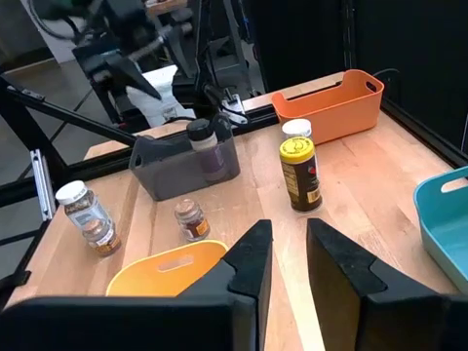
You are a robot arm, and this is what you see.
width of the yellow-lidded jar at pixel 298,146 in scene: 44 millimeters.
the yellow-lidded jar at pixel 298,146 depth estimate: 434 millimeters.
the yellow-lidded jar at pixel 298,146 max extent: 114 millimeters.
